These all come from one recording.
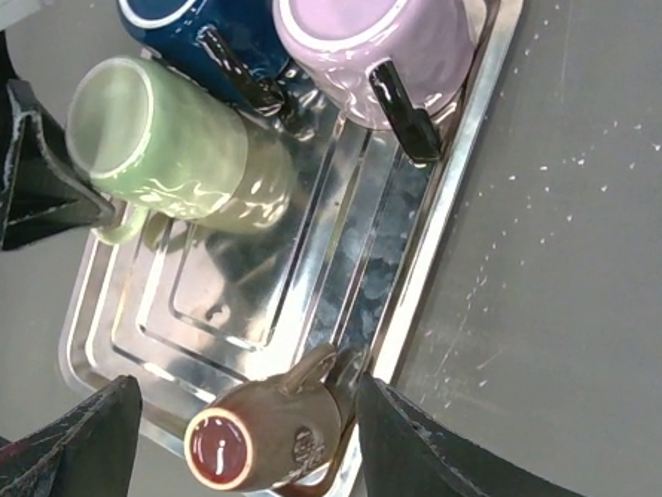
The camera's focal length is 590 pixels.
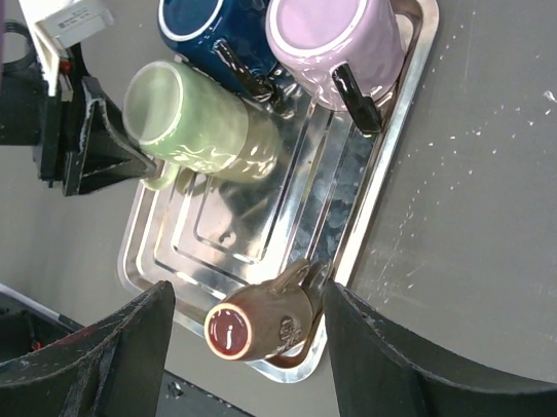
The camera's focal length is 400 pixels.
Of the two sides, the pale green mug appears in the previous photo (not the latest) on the left.
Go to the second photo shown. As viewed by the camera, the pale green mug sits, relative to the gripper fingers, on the left.
